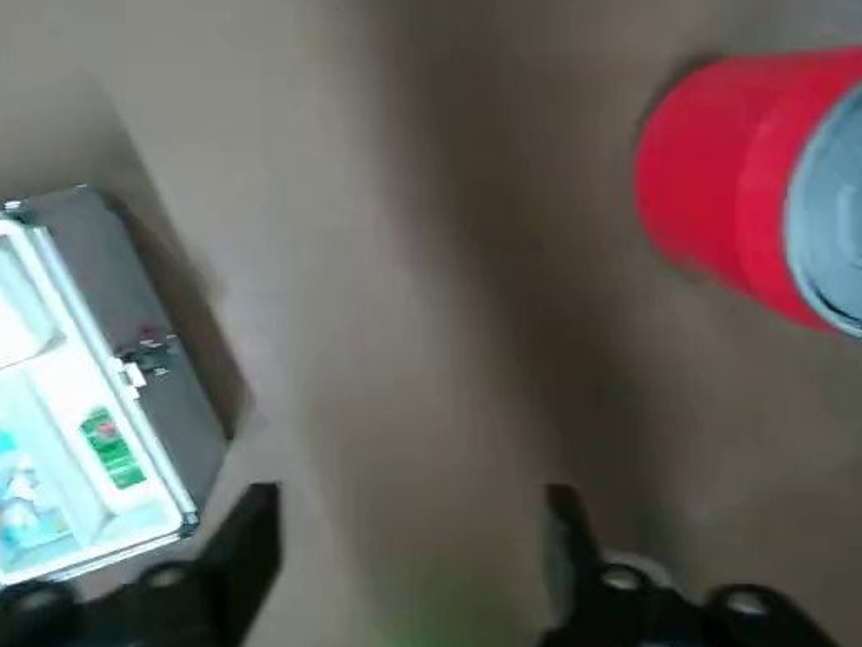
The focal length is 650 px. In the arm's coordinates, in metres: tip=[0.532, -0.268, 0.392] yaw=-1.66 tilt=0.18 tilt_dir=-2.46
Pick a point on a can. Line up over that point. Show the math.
Can: at (747, 205)
Going straight down, the gripper lands at: (385, 239)
Offset right in the picture ≈ 0.210 m
Offset up in the picture ≈ 0.045 m
Picture right, in the arm's axes = (cos(yaw), sin(yaw)) = (cos(-1.66), sin(-1.66)) = (-0.089, -0.996)
Picture up, in the arm's axes = (-sin(yaw), cos(yaw)) = (0.996, -0.089)
Move = offset right × picture right + offset up × picture up = 0.210 × (-0.089, -0.996) + 0.045 × (0.996, -0.089) = (0.026, -0.213) m
New position = tip + move = (0.532, -0.268) + (0.026, -0.213) = (0.558, -0.481) m
Length of the move = √(0.026² + (-0.213)²) = 0.215 m
Lined up before moving (within 0.02 m)? 0.215 ≥ 0.02, so no
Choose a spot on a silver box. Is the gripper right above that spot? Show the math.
Silver box: at (39, 391)
Going straight down, the gripper lands at: (385, 239)
Offset right in the picture ≈ -0.242 m
Offset up in the picture ≈ -0.084 m
Picture right, in the arm's axes = (cos(yaw), sin(yaw)) = (cos(-1.66), sin(-1.66)) = (-0.089, -0.996)
Picture up, in the arm's axes = (-sin(yaw), cos(yaw)) = (0.996, -0.089)
Move = offset right × picture right + offset up × picture up = -0.242 × (-0.089, -0.996) + (-0.084) × (0.996, -0.089) = (-0.062, 0.249) m
New position = tip + move = (0.532, -0.268) + (-0.062, 0.249) = (0.470, -0.019) m
Length of the move = √((-0.062)² + 0.249²) = 0.257 m
Lined up (within 0.02 m)? 0.257 ≥ 0.02, so no
